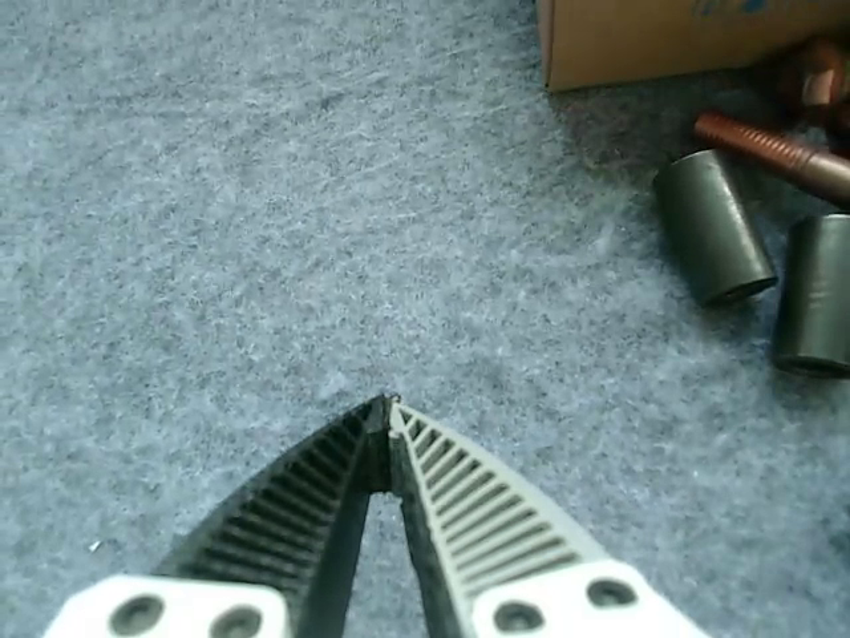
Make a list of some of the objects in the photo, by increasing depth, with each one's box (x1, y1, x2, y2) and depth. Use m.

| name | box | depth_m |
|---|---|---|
| dark metal cylinder | [773, 214, 850, 379] | 0.131 |
| dark metal cylinder | [653, 150, 777, 306] | 0.138 |
| copper threaded bolt | [695, 113, 850, 207] | 0.138 |
| cardboard box | [538, 0, 850, 90] | 0.148 |

